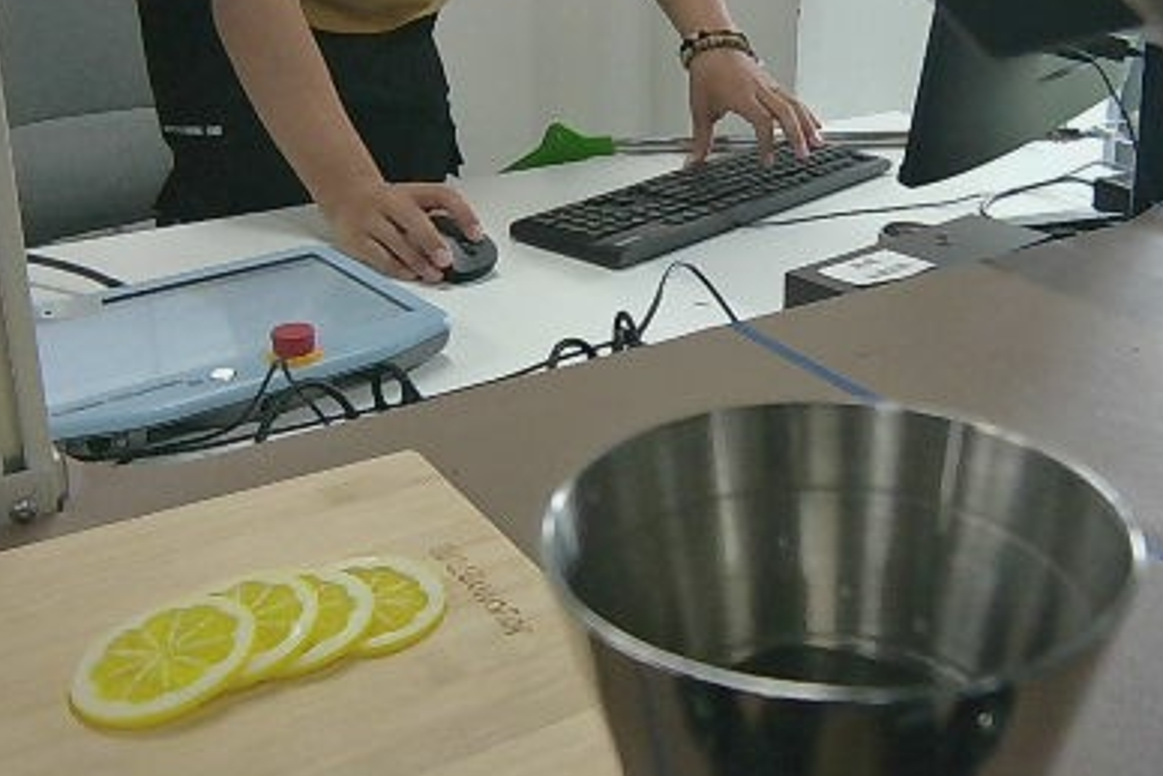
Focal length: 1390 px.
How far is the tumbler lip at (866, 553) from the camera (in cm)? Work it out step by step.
Physical span ≈ 5.9 cm
Edges: (543, 545), (1145, 561)
Apparent span = √((1145 - 543)² + (561 - 545)²) = 602 px
Distance = focal length · physical span / apparent span = 1390 · 5.9 / 602 = 13.6 cm
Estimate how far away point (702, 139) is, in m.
1.495
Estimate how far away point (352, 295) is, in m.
1.046
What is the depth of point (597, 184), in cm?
144.3
